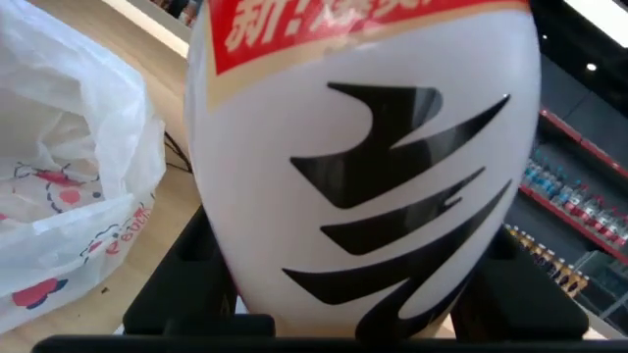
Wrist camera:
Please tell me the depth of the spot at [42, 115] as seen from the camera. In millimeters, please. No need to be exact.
361 mm
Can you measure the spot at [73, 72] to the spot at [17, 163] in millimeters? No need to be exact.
110 mm
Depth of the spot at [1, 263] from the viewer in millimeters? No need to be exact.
205 mm
